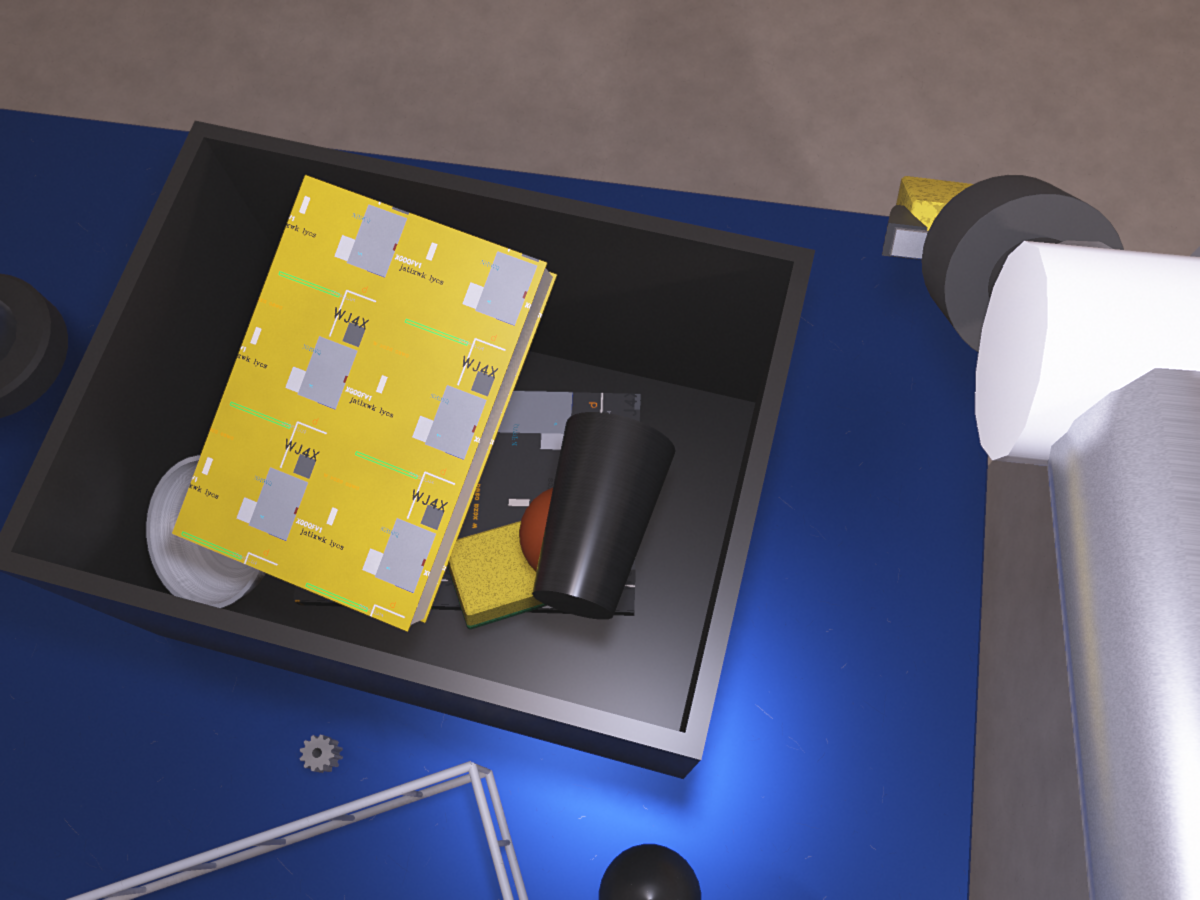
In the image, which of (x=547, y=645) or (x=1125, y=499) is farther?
(x=547, y=645)

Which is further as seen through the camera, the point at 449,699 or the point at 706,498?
the point at 706,498

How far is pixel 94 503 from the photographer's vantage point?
63.6cm

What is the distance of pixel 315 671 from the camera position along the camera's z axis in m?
0.680

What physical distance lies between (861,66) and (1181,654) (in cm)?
174.8

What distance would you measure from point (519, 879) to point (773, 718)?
20.7cm

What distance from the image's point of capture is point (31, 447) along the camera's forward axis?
83.0 centimetres

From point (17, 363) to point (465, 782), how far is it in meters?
0.480

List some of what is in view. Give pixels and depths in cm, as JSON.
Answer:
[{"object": "cup", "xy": [599, 511], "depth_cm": 61.2}, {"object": "book", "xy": [364, 403], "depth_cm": 58.9}]

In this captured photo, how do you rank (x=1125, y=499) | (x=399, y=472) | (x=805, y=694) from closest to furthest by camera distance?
(x=1125, y=499) → (x=399, y=472) → (x=805, y=694)

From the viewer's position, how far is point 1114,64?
71.91 inches

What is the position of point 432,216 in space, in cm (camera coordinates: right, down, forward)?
(-10.9, -15.2, 67.8)

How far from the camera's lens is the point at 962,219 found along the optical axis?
49.7 centimetres

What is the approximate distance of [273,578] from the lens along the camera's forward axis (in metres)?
0.783

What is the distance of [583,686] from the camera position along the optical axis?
748 mm

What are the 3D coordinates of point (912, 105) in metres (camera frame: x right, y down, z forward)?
(0.544, -0.600, 1.812)

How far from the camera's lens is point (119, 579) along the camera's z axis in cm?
68.4

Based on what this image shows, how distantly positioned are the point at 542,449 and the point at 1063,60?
1.513m
